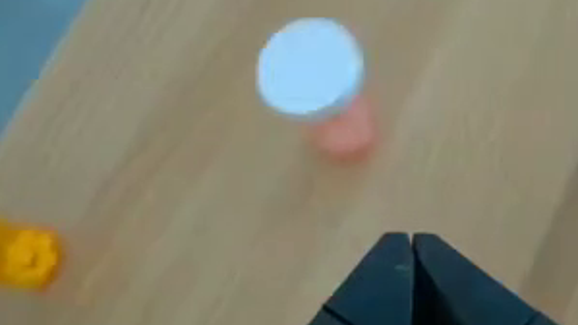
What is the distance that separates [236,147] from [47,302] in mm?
86

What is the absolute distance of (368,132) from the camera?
216 mm

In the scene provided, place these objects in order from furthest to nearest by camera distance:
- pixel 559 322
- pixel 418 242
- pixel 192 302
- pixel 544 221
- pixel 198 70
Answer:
1. pixel 559 322
2. pixel 198 70
3. pixel 192 302
4. pixel 544 221
5. pixel 418 242

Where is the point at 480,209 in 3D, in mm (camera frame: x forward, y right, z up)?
(204, 64, -16)

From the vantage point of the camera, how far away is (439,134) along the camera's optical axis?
21.3 cm

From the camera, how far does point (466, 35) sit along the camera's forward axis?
0.219m

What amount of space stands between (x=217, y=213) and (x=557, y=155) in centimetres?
11.9

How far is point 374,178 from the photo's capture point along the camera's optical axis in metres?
0.215

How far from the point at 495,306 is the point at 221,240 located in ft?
0.515

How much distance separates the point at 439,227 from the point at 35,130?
0.156 m

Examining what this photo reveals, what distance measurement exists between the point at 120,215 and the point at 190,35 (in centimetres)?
7.2

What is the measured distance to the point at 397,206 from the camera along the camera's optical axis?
0.692 ft

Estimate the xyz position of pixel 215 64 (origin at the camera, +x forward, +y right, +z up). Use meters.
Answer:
(0.239, -0.027, 0.037)

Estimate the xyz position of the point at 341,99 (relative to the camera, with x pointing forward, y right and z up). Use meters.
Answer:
(0.160, 0.014, 0.016)

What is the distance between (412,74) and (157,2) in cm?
10.5

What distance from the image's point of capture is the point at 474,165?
0.208 metres

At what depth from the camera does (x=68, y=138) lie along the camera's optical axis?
9.67 inches

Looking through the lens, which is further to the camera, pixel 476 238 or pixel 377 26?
pixel 377 26

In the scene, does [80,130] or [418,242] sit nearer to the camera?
[418,242]

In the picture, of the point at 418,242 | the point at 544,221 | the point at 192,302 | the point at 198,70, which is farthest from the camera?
the point at 198,70

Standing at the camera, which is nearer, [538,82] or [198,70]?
[538,82]

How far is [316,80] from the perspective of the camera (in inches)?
6.37

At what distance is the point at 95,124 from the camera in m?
0.244
